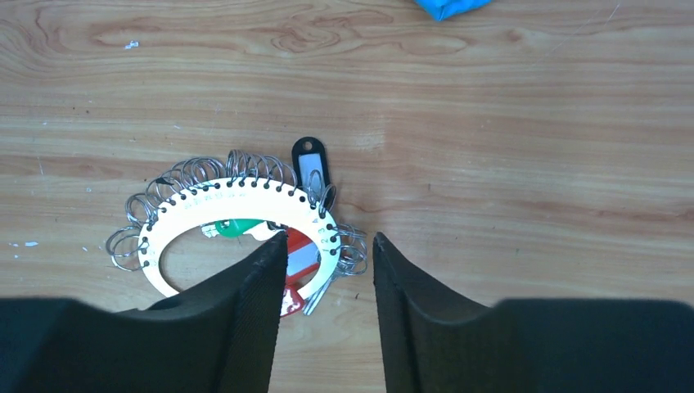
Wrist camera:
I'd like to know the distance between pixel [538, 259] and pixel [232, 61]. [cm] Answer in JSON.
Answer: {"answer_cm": 24.1}
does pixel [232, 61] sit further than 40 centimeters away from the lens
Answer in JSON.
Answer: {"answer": false}
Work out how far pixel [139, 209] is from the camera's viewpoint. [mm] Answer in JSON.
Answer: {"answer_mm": 237}
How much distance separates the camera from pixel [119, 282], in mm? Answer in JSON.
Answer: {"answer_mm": 235}
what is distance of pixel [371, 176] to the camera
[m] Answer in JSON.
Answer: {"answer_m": 0.231}
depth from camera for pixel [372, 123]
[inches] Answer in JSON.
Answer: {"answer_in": 9.2}
